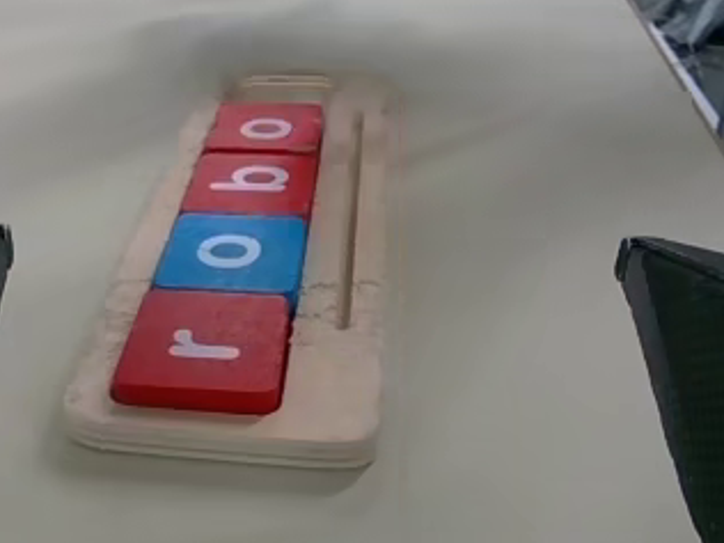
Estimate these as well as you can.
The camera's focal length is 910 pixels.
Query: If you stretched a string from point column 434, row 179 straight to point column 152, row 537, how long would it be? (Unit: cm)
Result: roughly 13.3 cm
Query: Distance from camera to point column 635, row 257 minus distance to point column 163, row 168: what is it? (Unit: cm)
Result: roughly -14.7 cm
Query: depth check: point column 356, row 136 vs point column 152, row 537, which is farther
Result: point column 356, row 136
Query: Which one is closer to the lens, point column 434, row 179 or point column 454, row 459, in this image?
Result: point column 454, row 459
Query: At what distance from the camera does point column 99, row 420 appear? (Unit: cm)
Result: roughly 16.1 cm
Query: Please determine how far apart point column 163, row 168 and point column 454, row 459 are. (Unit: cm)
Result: roughly 12.8 cm
